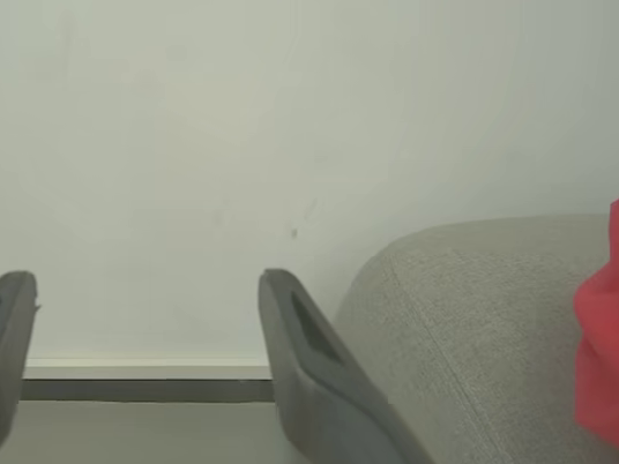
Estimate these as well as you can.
Prompt: Work out how far the surface at 94,278 is from the camera's viewpoint. Round it.
Response: around 61 centimeters

Prompt: what is distance of the surface at 15,209 to the camera
Round it.
Response: around 56 centimeters

Prompt: Is the surface at 129,80 or the surface at 476,151 the nearer one?
Response: the surface at 129,80

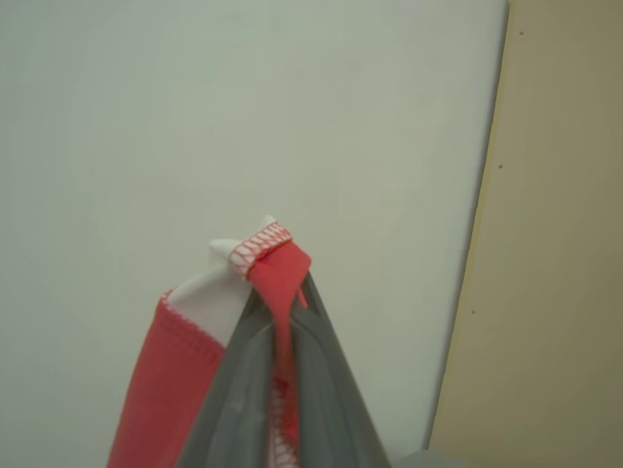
Prompt: Work out how far the surface at 139,45 is from the camera's viewpoint. Round it.
Response: around 38 centimeters

Prompt: what is distance of the surface at 120,314 to the camera
Round it.
Response: around 39 centimeters

Prompt: Is the surface at 302,15 or the surface at 366,182 the nearer one?
Response: the surface at 302,15

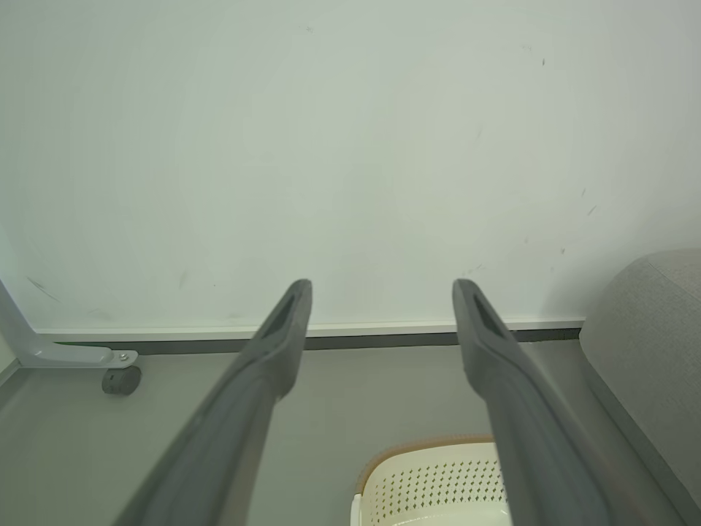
Prompt: Work out how far the surface at 364,127 is from the camera's viewpoint. Round it.
Response: around 56 centimeters

Prompt: what is distance of the surface at 125,470 to the camera
Round it.
Response: around 55 centimeters

Prompt: Is the surface at 153,389 or the surface at 171,178 the nearer one?
Response: the surface at 171,178

